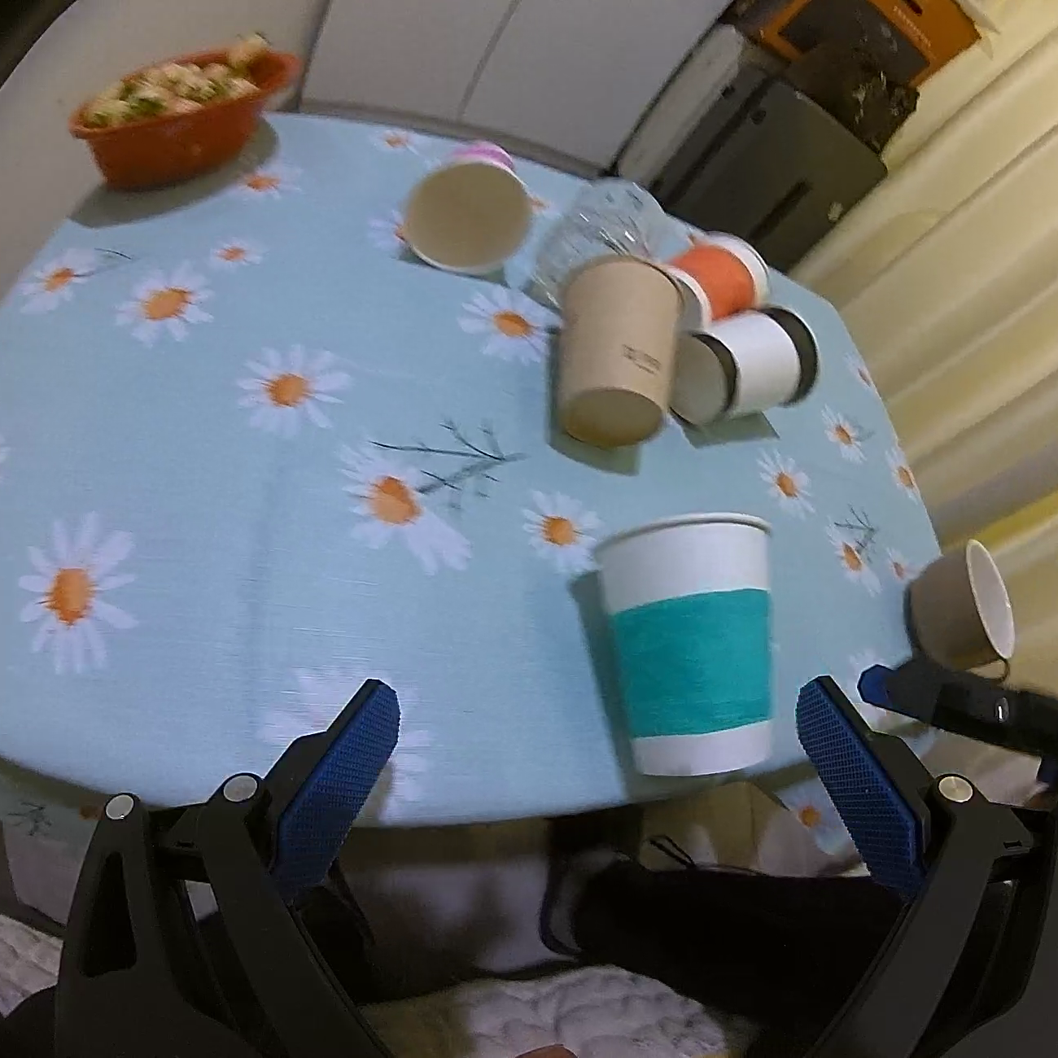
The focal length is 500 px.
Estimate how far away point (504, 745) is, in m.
0.178
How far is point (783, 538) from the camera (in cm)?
30.6
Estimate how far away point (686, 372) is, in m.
0.280
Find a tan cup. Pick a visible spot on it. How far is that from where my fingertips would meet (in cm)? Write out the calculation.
Where the fingertips would meet: pixel (601, 675), depth ~ 13.1 cm
Tan cup: pixel (620, 303), depth ~ 22.8 cm
Ahead = object depth - fingertip depth = 22.8 - 13.1 = 9.7 cm
Right of the fingertips ~ 0.9 cm
Down from the fingertips ~ -15.3 cm
Distance = sqrt(ahead**2 + right**2 + down**2) = sqrt(9.7**2 + 0.9**2 + (-15.3)**2) = 18.1 cm
